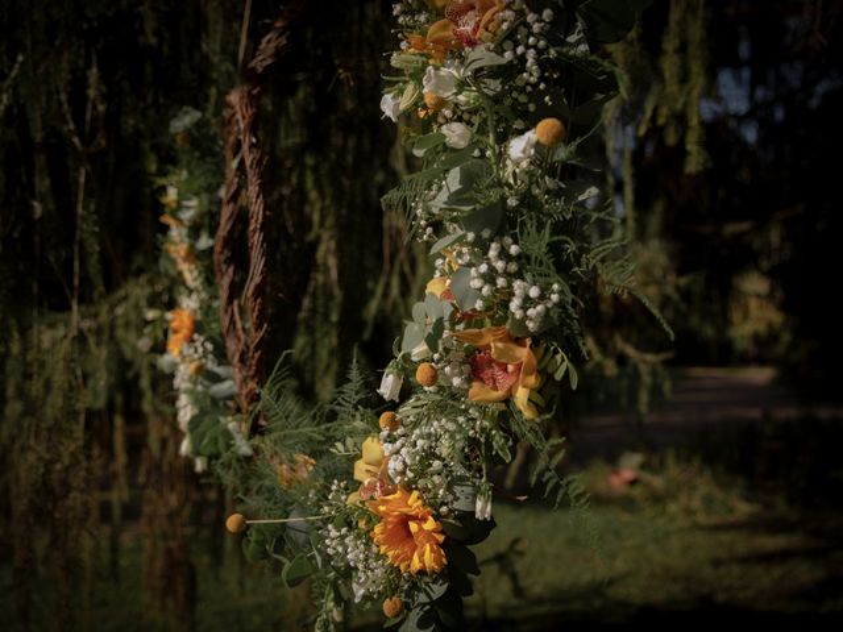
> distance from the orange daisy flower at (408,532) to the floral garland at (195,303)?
Approx. 0.68 m
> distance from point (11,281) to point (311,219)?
Approx. 0.47 m
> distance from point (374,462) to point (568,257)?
Approx. 0.31 m
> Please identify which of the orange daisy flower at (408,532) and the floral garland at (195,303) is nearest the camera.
The orange daisy flower
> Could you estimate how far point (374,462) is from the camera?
Approx. 1.31 m
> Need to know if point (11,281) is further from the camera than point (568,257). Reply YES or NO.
YES
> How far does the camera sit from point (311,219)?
Approx. 1.93 m
